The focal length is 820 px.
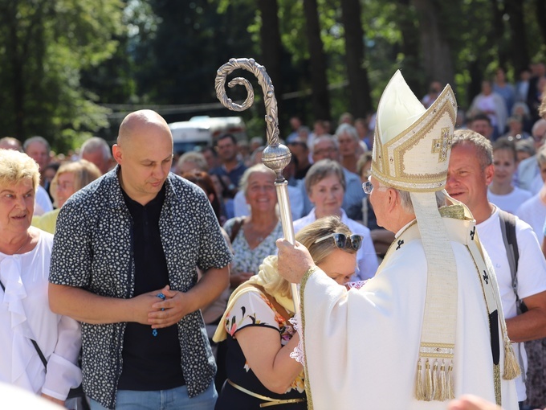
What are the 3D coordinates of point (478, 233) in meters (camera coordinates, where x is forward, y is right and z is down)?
(4.65, 1.17, 0.16)

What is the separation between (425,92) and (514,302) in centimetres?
1276

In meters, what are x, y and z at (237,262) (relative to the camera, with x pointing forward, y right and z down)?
(6.45, -0.28, 0.45)

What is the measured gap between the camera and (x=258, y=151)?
10961mm

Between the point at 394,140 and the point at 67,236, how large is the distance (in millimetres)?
1681

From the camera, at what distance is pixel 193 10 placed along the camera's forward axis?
129 feet

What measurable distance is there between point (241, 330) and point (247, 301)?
0.48 ft

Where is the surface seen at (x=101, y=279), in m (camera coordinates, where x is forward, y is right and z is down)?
(4.09, -0.85, 0.37)

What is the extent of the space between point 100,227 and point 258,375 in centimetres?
106

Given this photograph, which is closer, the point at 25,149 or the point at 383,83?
the point at 25,149

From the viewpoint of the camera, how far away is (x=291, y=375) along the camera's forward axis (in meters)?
3.85

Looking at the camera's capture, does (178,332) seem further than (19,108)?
No

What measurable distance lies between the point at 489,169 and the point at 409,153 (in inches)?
60.7

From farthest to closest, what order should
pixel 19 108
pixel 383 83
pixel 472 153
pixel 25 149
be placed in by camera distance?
pixel 19 108 → pixel 383 83 → pixel 25 149 → pixel 472 153

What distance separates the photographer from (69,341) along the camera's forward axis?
4.35 meters

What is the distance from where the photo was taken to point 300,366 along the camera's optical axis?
12.6 feet

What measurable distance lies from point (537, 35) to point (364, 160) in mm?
26359

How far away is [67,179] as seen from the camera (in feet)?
21.7

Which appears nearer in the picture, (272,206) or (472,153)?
(472,153)

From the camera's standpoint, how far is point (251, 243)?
260 inches

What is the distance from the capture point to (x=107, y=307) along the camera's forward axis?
3949 millimetres

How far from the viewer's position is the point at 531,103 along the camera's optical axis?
16.2 meters

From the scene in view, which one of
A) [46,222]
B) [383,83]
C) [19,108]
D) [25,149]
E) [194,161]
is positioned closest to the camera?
[46,222]
